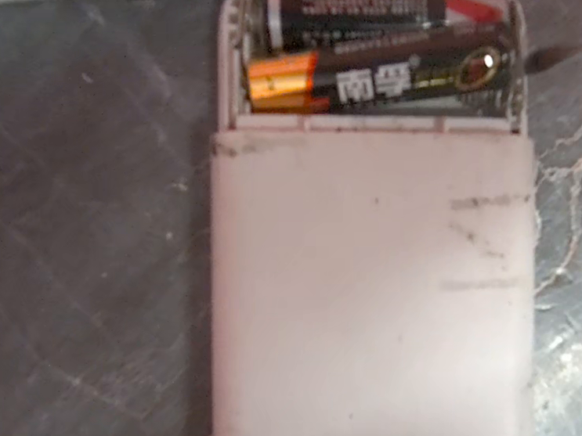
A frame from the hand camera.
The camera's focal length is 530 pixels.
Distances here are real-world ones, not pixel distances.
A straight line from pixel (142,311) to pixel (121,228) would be 1.5 centimeters long.
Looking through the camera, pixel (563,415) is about 9.9 centimeters away.
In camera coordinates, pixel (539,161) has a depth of 10.2 centimeters.
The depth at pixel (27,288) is 10.1 centimeters.
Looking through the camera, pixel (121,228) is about 10.2 centimeters away.
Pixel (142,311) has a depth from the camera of 10.1 centimeters.
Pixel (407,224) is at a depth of 8.4 centimeters.
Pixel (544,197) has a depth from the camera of 10.2 centimeters.
